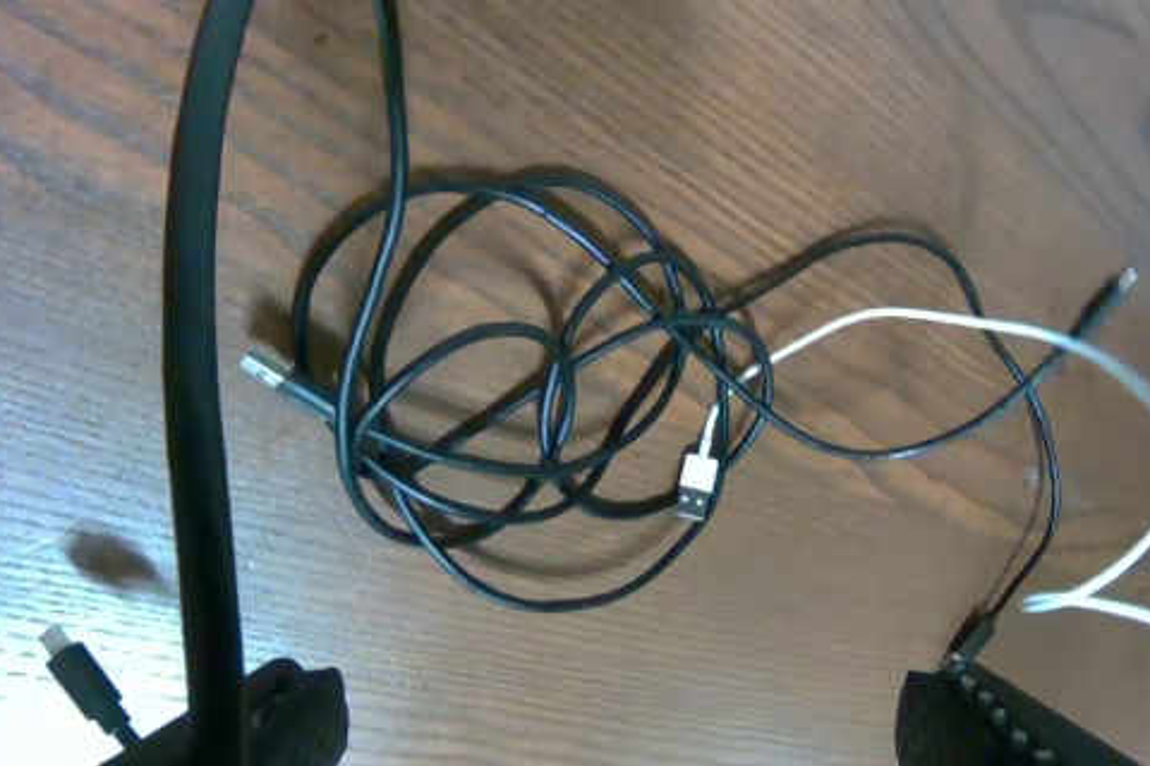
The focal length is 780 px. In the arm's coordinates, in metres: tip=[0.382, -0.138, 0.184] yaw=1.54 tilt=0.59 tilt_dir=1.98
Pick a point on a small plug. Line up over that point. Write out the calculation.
Small plug: at (698, 477)
Spot straight below the gripper: (322, 425)
Error right in the image ≈ 0.149 m
Error up in the image ≈ -0.035 m
Image right, in the arm's axes = (cos(yaw), sin(yaw)) = (cos(1.54), sin(1.54)) = (0.031, 1.000)
Image up, in the arm's axes = (-sin(yaw), cos(yaw)) = (-1.000, 0.031)
Move = error right · image right + error up · image up = 0.149 · (0.031, 1.000) + (-0.035) · (-1.000, 0.031) = (0.040, 0.148) m
New position = tip + move = (0.382, -0.138) + (0.040, 0.148) = (0.422, 0.010) m
Length of the move = √(0.040² + 0.148²) = 0.153 m
Lined up to begin with (within 0.02 m)? 0.153 ≥ 0.02, so no
